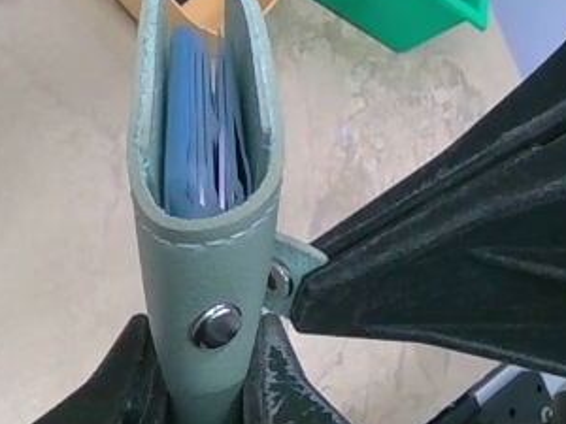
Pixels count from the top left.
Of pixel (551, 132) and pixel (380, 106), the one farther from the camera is pixel (380, 106).
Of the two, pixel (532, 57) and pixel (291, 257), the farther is pixel (532, 57).
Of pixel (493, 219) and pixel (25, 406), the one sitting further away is pixel (25, 406).
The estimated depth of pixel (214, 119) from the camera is 11.2 cm.
